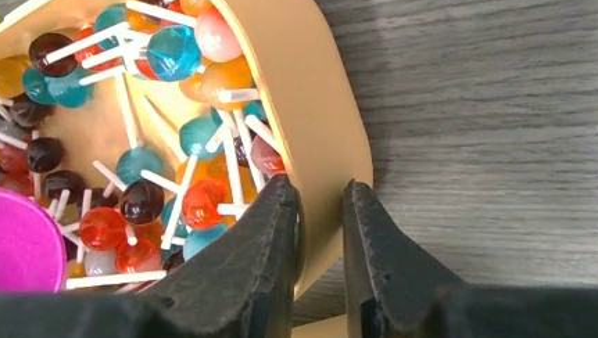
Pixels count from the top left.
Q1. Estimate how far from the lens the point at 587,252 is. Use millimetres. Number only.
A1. 149

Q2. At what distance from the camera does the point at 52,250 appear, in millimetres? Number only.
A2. 192

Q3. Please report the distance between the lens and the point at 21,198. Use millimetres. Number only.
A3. 195

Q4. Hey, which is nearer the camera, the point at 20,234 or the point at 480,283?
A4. point at 480,283

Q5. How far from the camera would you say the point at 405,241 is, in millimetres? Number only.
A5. 102

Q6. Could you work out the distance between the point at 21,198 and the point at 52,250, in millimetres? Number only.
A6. 20

